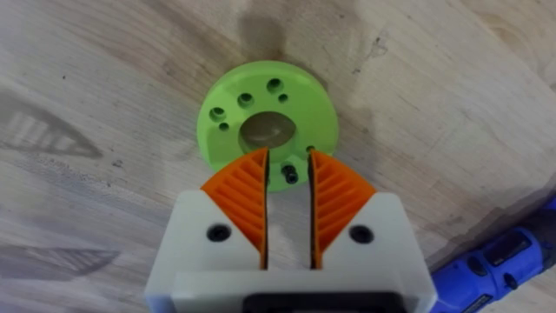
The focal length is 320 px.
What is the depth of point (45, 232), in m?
0.251
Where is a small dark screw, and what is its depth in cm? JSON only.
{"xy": [290, 174], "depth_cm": 22.1}
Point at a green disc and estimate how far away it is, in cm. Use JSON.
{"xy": [261, 105], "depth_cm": 18.4}
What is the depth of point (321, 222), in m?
0.127
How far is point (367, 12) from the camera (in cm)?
18.0
